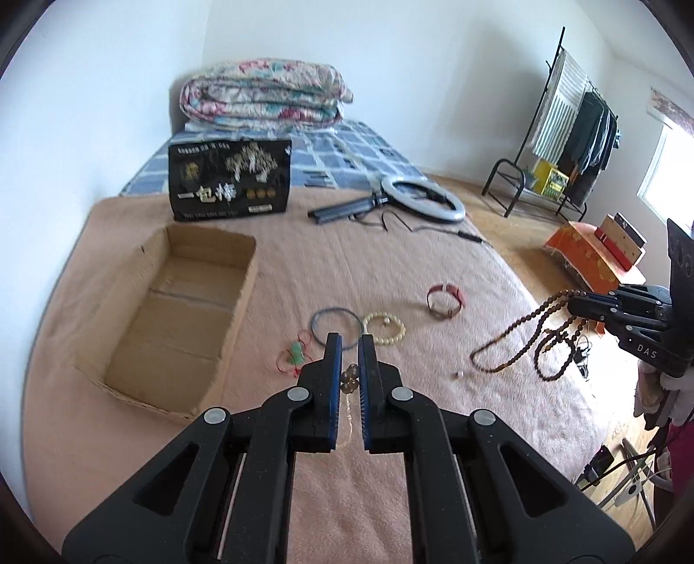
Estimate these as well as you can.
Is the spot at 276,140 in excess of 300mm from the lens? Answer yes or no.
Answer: yes
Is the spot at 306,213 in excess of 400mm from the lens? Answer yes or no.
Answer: yes
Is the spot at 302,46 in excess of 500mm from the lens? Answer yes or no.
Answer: yes
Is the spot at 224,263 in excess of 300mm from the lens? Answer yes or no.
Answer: yes
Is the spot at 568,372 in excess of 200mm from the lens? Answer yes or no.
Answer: yes
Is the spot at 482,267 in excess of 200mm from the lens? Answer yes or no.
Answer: yes
